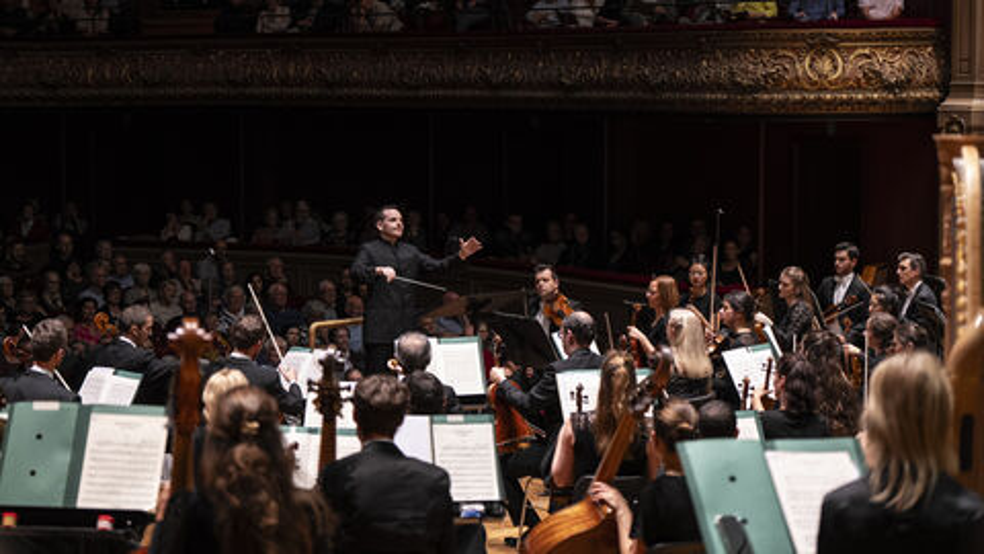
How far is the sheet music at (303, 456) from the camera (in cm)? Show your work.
Endpoints: (300, 426), (300, 487)
True size ≈ 24.1 cm
Size in the image = 487 - 426 = 61 px
Focal length ≈ 1540 px
Depth = focal length × true size / size in the image = 1540 × 24.1 / 61 = 608.4 cm
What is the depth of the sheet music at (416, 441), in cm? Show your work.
Endpoints: (424, 415), (424, 461)
True size ≈ 18.7 cm
Size in the image = 461 - 415 = 46 px
Depth = focal length × true size / size in the image = 1540 × 18.7 / 46 = 626.0 cm
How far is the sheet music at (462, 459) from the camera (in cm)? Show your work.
Endpoints: (466, 414), (466, 504)
True size ≈ 36.2 cm
Size in the image = 504 - 414 = 90 px
Depth = focal length × true size / size in the image = 1540 × 36.2 / 90 = 619.4 cm
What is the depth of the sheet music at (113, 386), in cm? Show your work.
Endpoints: (80, 385), (138, 388)
True size ≈ 28.4 cm
Size in the image = √((138 - 80)² + (388 - 385)²) = 58 px
Depth = focal length × true size / size in the image = 1540 × 28.4 / 58 = 754.1 cm
